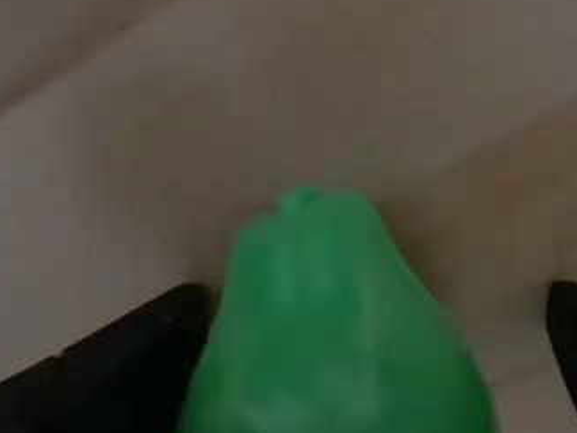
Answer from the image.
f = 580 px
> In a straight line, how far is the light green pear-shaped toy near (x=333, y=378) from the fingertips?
1.4 in.
